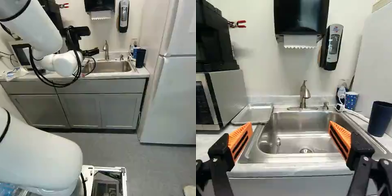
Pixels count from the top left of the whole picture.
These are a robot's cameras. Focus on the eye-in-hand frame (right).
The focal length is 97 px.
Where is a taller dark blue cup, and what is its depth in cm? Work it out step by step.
Position in the image: (380, 118)
Opposite edges: (375, 136), (385, 102)
Span in pixels = √((385 − 375)² + (136 − 102)²) = 35 px
Actual span ≈ 18.2 cm
Distance = focal length × actual span ÷ span in pixels = 97 × 18.2 ÷ 35 = 50.4 cm
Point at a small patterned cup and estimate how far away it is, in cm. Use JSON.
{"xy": [350, 102], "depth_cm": 74.5}
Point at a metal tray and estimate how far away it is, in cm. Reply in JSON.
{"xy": [253, 113], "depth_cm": 76.3}
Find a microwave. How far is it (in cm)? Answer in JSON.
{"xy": [226, 92], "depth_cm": 55.8}
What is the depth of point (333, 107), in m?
0.859
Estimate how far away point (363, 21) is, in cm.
69.8
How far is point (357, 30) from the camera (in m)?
0.720
